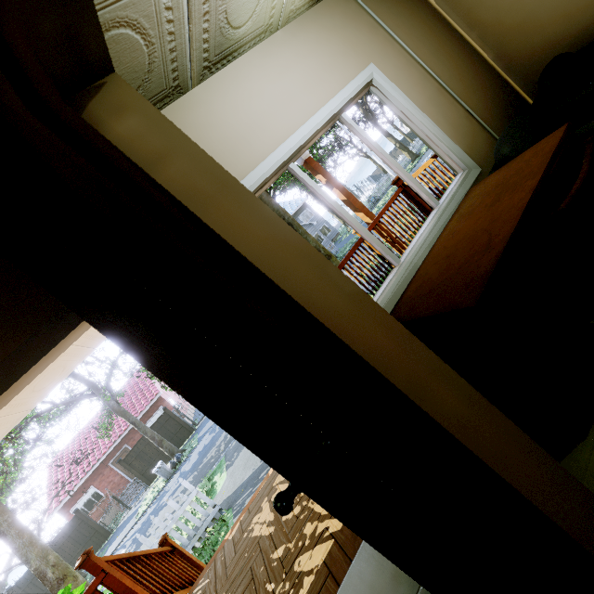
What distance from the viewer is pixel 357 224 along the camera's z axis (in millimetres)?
2309

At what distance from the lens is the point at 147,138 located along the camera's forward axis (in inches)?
28.8

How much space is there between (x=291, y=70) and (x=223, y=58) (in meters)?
0.57

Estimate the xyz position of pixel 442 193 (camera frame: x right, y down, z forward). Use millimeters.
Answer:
(2333, -1662, 4770)

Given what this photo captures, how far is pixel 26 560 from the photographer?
295 inches

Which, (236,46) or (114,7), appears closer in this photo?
(114,7)

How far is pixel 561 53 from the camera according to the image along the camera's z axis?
8.80 feet

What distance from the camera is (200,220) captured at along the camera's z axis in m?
0.74

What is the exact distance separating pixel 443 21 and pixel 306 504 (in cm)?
498

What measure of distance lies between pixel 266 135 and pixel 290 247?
179 cm

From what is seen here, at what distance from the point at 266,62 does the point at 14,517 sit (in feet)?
38.8

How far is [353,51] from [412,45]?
73cm

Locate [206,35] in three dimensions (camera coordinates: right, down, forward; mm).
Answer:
(-568, -1640, 1864)

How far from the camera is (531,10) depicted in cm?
281

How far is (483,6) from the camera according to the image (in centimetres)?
298

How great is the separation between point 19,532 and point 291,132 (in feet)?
37.8

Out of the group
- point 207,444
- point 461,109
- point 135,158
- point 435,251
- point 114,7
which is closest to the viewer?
point 135,158

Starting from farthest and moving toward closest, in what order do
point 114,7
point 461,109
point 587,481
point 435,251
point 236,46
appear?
point 461,109, point 236,46, point 435,251, point 114,7, point 587,481

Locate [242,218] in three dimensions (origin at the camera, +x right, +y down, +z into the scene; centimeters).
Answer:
(-14, -20, 76)

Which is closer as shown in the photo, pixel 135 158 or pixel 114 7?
pixel 135 158

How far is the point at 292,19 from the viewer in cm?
251

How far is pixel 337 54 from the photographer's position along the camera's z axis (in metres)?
2.59

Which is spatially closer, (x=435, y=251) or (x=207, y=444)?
(x=435, y=251)
